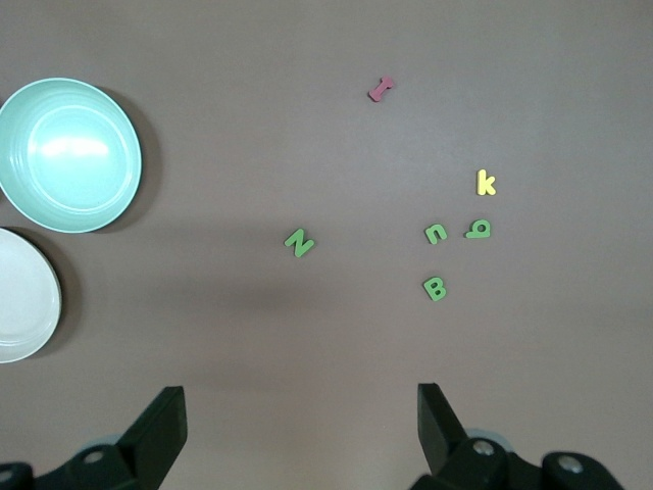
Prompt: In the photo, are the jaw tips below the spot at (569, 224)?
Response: yes

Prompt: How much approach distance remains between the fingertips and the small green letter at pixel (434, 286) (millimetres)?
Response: 384 mm

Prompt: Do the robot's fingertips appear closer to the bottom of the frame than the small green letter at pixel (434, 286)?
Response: yes

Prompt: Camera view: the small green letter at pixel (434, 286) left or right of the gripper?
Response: right

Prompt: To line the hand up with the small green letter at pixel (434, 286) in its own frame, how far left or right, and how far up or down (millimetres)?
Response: 162 mm right and 41 mm down

